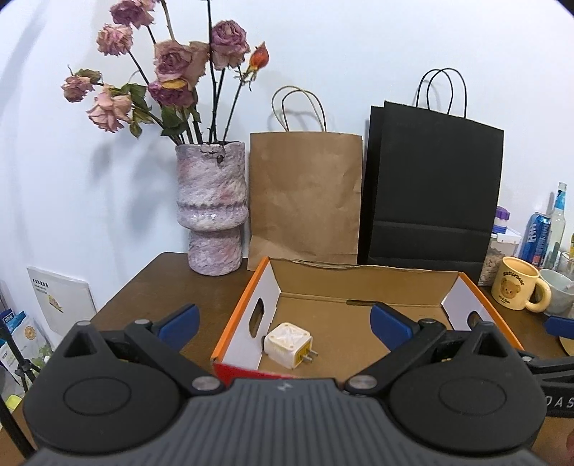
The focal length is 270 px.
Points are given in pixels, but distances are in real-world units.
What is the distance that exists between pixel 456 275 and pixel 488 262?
153 mm

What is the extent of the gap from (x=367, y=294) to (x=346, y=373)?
15.8 cm

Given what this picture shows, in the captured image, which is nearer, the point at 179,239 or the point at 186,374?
the point at 186,374

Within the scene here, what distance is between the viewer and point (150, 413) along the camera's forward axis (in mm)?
44

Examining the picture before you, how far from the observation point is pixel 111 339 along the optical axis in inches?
3.09

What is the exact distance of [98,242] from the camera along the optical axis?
24.36 inches

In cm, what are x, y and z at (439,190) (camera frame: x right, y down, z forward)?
(26.0, -8.2, 39.5)

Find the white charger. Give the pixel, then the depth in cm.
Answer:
(287, 345), 28.0 cm

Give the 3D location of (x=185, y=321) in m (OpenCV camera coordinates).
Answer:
(-0.049, 0.040, 0.120)

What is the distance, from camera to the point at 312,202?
464mm

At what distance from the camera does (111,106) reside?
28.3 centimetres

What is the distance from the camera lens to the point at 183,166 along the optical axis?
409mm

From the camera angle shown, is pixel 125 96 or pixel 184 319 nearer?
pixel 184 319

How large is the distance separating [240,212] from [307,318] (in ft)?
0.70

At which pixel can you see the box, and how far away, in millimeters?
[237, 319], 266 millimeters

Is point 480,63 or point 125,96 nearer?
point 125,96

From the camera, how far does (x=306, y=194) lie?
18.26 inches

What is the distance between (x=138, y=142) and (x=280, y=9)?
0.42 meters

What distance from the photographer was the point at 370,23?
389 millimetres
